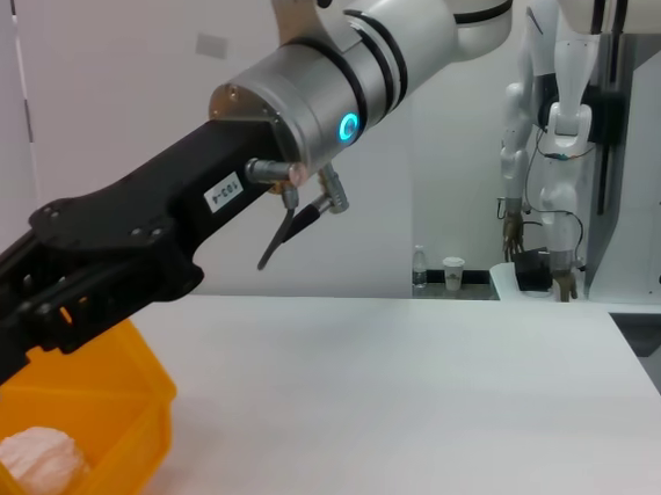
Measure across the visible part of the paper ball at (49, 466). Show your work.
Real size ≈ 4.1 cm
Endpoints: (20, 433), (67, 487)
Size in the image = √((67 - 20)² + (487 - 433)²) = 72 px
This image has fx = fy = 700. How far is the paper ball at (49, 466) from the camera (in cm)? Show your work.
Depth = focal length · real size / size in the image = 700 · 4.1 / 72 = 39.9 cm
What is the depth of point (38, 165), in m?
0.748
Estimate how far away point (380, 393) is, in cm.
55.1
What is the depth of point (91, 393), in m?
0.436
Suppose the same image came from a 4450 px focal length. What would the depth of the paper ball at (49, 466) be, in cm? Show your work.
Depth = focal length · real size / size in the image = 4450 · 4.1 / 72 = 253.4 cm
